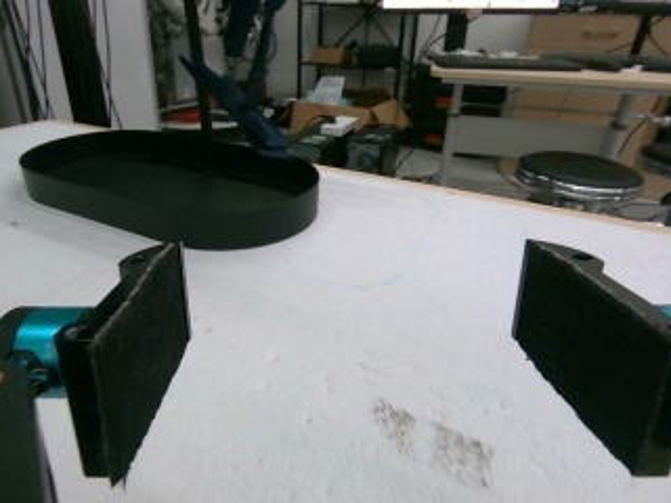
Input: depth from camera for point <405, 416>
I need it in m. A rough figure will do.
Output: 0.20 m
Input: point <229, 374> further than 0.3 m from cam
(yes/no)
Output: no
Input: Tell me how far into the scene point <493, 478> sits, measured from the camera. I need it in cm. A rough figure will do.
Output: 18 cm
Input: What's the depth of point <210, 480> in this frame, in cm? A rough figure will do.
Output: 17 cm
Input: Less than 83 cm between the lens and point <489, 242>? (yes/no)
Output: yes
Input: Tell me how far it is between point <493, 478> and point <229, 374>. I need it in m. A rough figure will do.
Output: 0.12 m
